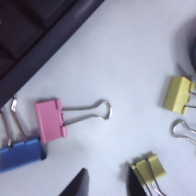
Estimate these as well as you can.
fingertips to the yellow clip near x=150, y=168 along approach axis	2.7 centimetres
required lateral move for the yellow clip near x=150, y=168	right
